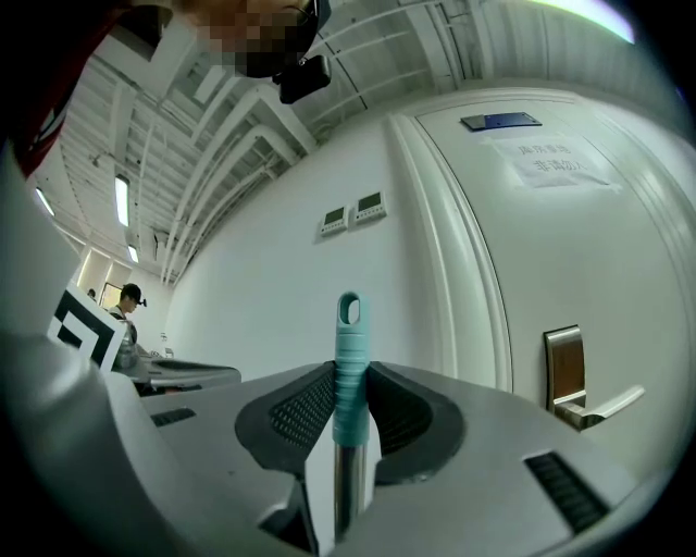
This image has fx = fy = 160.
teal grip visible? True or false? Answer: true
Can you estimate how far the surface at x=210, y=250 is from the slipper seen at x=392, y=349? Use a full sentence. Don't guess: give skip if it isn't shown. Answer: skip
